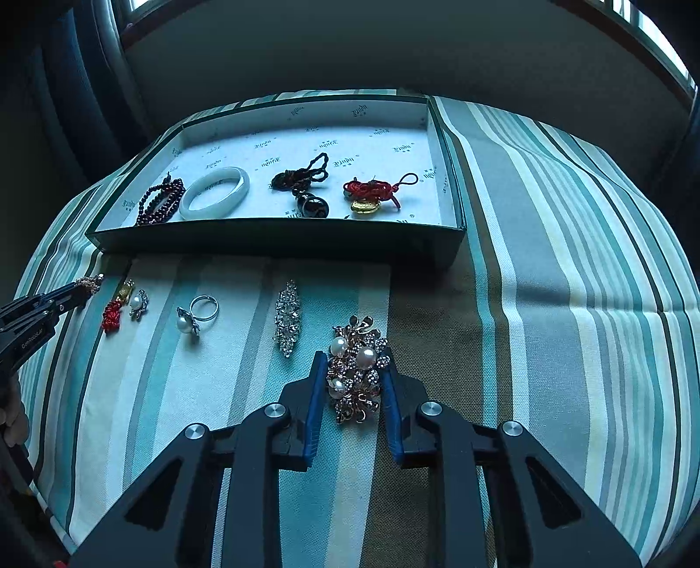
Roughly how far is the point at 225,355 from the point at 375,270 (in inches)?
3.90

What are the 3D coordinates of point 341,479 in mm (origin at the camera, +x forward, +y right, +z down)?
(100, -5, 85)

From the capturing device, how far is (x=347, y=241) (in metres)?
0.14

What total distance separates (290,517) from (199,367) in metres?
0.10

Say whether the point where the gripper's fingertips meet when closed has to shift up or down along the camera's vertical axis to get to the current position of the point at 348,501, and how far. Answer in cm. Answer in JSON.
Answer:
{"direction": "down", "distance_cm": 5.8}

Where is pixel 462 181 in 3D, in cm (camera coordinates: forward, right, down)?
(20.1, 9.3, -9.5)

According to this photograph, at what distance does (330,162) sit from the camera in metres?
0.22

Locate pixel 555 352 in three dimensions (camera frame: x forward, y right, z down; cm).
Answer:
(12.0, 11.7, 3.5)

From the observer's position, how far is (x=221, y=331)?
0.14 metres

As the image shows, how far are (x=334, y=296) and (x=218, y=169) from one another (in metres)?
0.18

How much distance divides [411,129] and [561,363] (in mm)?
262

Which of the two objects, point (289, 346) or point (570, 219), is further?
point (570, 219)

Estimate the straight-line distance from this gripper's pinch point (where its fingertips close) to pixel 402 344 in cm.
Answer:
2.6

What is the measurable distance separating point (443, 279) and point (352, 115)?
0.750ft

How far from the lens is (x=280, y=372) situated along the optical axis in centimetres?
12.8

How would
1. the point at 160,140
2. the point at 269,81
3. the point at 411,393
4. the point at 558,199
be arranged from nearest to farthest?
1. the point at 411,393
2. the point at 558,199
3. the point at 160,140
4. the point at 269,81

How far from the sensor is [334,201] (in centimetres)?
18.9

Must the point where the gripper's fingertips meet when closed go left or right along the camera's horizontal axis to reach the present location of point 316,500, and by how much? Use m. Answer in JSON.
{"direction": "left", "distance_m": 0.018}

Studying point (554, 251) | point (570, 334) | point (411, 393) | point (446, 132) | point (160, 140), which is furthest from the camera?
point (160, 140)

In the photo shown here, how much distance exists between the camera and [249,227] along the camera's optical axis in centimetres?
14.0

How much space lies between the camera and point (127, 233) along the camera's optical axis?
0.15 meters

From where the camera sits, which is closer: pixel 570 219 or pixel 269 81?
pixel 570 219

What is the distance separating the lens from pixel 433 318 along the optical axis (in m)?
0.14

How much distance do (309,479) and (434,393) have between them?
0.07 m

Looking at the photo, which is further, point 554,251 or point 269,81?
point 269,81

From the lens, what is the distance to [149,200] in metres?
0.22

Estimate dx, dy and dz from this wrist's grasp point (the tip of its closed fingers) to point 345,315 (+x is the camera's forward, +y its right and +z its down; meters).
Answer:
(0.013, -0.005, -0.024)
